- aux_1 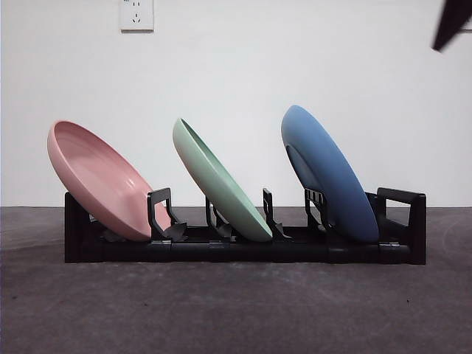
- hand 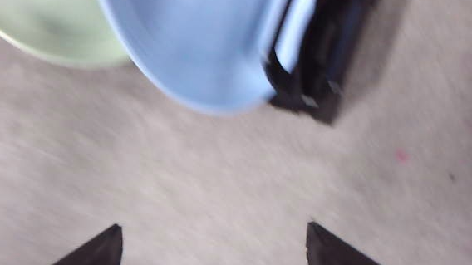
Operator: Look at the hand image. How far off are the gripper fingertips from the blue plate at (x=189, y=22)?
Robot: 204 millimetres
